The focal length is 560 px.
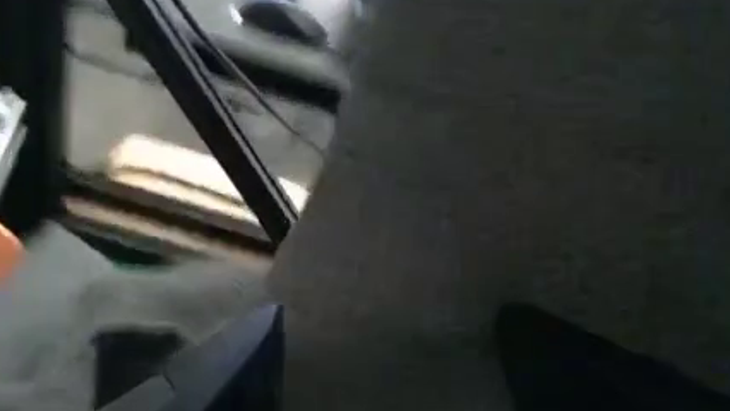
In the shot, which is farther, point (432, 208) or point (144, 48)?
point (144, 48)

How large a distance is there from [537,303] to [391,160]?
0.038 meters

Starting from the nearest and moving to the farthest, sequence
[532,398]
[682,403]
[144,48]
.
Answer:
[682,403]
[532,398]
[144,48]

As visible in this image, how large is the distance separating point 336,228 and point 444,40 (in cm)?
4.0

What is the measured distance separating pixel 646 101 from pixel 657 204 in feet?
0.054

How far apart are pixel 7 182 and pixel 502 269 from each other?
36.3 centimetres

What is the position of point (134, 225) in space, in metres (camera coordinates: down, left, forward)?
(0.015, 0.170, 0.404)

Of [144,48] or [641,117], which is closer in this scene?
[641,117]

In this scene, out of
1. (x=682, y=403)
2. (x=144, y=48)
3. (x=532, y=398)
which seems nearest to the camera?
(x=682, y=403)

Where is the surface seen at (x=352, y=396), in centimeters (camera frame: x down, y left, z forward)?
(3.6, 0.2, 10.2)

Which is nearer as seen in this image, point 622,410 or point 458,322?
point 622,410

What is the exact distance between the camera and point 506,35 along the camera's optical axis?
3.72 inches

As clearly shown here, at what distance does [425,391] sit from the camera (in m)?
0.102

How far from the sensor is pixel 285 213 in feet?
1.132

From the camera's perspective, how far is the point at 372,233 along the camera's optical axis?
10.8cm

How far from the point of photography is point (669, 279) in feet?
0.295

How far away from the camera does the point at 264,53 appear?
70.1cm

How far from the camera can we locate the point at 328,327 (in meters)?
0.107

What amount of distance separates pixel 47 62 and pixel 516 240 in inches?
13.15

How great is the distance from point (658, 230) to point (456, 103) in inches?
1.55

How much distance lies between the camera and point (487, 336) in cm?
10.3

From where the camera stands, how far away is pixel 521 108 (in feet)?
0.314

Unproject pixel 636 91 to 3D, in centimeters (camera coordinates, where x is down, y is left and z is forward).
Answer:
(-1.8, -4.2, 8.8)
